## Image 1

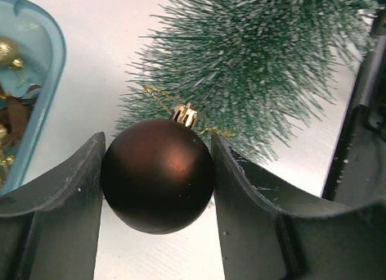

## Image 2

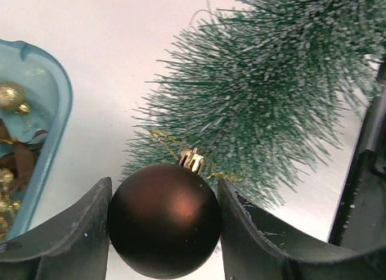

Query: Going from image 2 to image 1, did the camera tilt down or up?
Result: down
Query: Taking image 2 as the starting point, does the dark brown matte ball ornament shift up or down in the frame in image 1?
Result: up
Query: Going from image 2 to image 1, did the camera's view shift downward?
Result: yes
